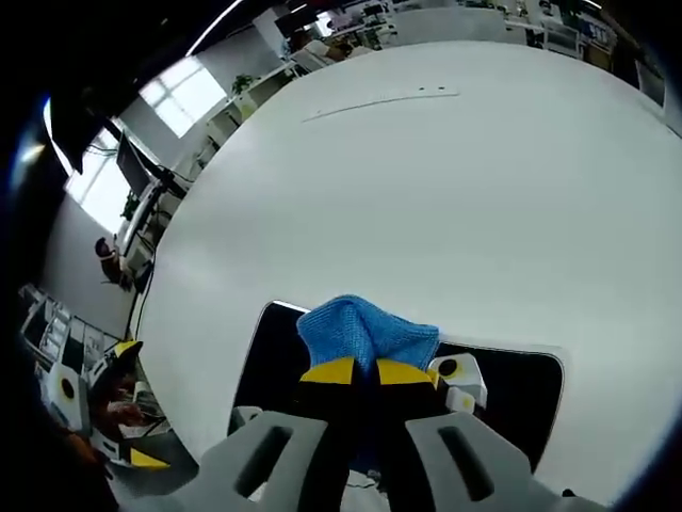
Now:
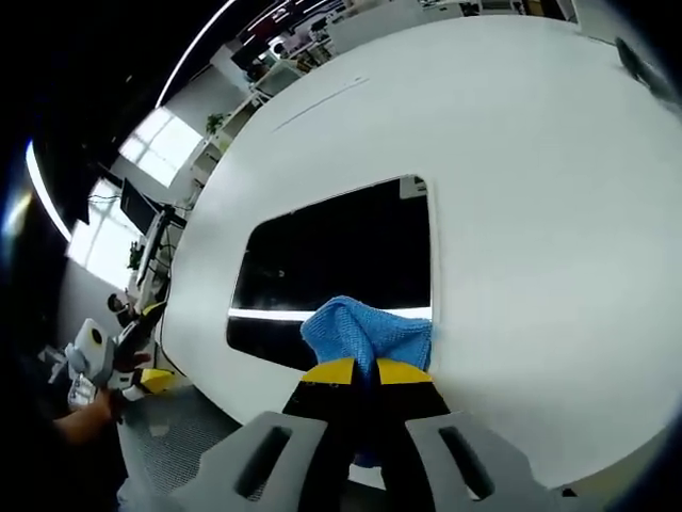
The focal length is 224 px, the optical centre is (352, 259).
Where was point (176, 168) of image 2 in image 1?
[193, 120]
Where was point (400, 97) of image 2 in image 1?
[518, 153]
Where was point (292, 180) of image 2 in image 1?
[341, 232]
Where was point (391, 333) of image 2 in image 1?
moved
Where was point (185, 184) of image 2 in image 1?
[199, 138]
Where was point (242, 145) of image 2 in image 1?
[264, 124]
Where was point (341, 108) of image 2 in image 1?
[423, 125]
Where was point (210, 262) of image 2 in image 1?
[200, 295]
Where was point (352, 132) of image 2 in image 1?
[450, 186]
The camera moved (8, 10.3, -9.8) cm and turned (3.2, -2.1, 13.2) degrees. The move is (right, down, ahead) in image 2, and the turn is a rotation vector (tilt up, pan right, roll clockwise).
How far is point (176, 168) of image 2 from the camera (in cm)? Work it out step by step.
In image 1: (193, 120)
Lens distortion: too large to triangulate
Depth: about 347.4 cm
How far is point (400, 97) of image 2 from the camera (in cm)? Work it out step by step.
In image 1: (518, 153)
Lens distortion: too large to triangulate
Depth: about 26.7 cm
